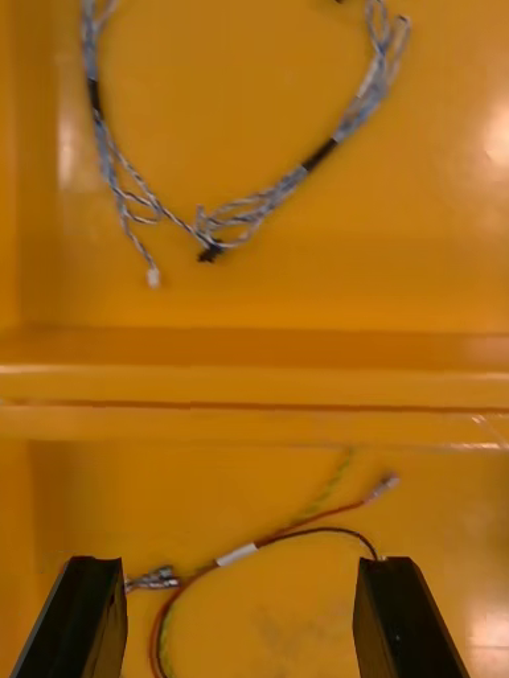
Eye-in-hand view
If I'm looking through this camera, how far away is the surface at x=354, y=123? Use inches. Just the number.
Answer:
9.8
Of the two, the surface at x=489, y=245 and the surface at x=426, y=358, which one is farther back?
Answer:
surface at x=489, y=245
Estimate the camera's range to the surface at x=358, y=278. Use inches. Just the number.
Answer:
10.4
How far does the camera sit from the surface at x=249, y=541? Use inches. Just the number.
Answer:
11.3
